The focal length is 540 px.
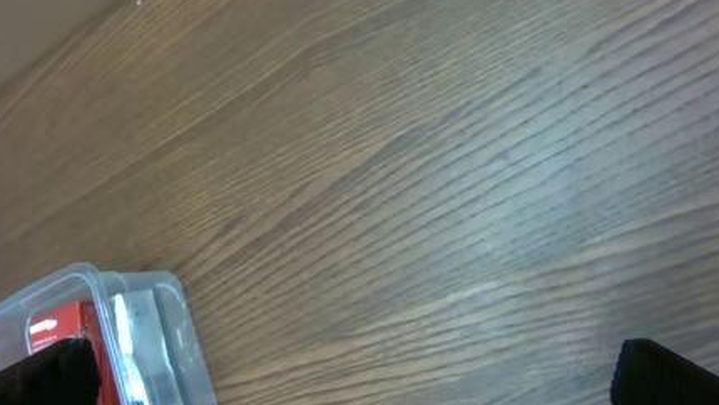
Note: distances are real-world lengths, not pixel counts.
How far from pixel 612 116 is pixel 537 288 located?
123 millimetres

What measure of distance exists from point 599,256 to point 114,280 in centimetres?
34.1

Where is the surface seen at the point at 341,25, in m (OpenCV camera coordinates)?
(-0.014, -0.142, 0.430)

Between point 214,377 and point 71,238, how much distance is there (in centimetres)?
21.2

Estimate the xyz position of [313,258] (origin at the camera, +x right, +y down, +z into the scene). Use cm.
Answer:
(-3.6, 4.4, 43.2)

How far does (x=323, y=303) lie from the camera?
0.427 meters

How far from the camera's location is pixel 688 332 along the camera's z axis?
33.4 centimetres

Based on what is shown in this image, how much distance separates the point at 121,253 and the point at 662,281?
1.460 ft

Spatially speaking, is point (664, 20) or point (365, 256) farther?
point (365, 256)

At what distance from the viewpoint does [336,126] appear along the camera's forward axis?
42.8 centimetres

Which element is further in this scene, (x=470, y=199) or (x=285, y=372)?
(x=285, y=372)

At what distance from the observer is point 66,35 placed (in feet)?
1.778

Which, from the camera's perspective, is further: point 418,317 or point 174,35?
point 174,35

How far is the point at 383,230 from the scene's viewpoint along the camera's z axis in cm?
41.0

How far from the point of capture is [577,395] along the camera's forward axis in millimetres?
356

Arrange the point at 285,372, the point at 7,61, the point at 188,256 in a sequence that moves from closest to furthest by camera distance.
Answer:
the point at 285,372
the point at 188,256
the point at 7,61

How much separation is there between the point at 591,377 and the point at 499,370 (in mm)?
57

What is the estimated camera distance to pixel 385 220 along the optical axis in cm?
41.0

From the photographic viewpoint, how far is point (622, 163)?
1.146ft

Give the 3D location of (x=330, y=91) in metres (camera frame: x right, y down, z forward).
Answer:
(-0.023, -0.089, 0.432)

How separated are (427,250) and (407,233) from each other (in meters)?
0.019

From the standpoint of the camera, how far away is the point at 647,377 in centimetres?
8.6

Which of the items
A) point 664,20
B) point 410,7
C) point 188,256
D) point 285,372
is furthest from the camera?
point 188,256
